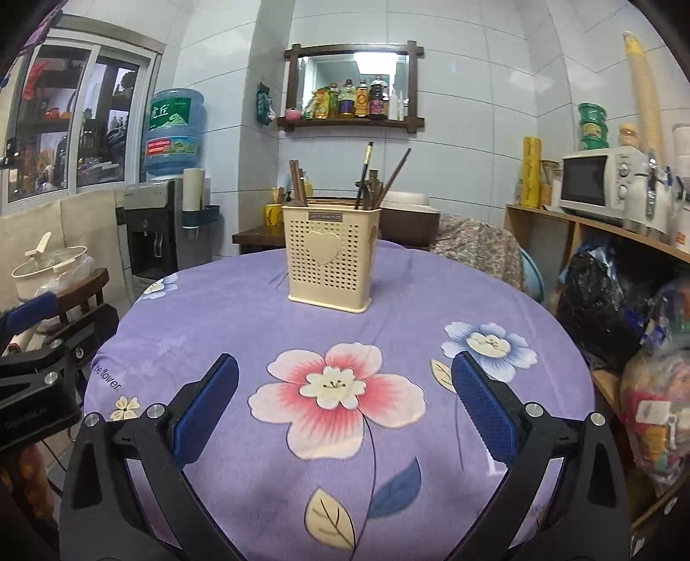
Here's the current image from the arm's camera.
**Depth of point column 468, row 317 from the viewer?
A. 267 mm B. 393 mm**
B.

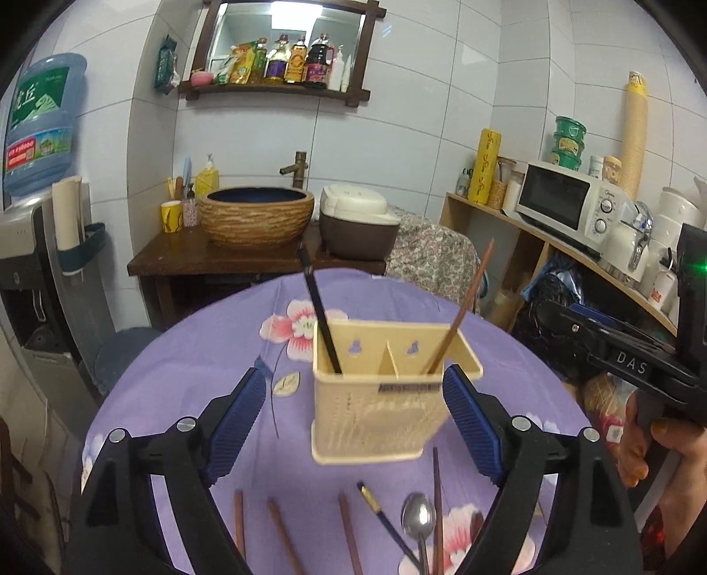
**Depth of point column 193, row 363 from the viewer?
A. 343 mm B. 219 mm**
A.

